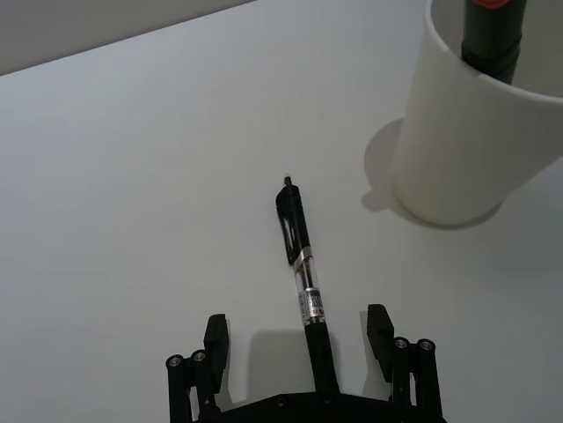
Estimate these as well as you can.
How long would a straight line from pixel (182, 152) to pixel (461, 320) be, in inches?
About 8.0in.

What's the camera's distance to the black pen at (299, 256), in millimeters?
About 193mm.

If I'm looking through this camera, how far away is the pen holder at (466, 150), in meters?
About 0.145m.

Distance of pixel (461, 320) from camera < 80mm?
Nope.

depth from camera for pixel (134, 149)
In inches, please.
About 9.7in.

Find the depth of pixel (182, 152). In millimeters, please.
About 244mm.

